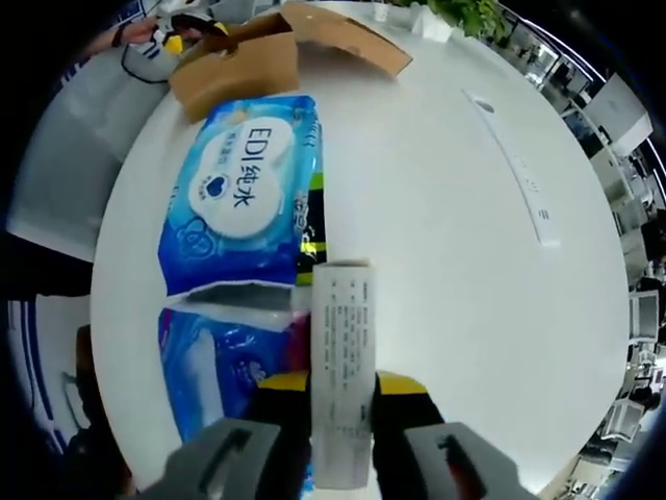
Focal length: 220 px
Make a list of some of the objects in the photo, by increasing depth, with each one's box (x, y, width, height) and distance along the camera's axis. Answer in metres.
blue wet wipes pack: [158, 308, 133, 134], 0.082 m
blue wet wipes pack: [158, 96, 164, 200], 0.126 m

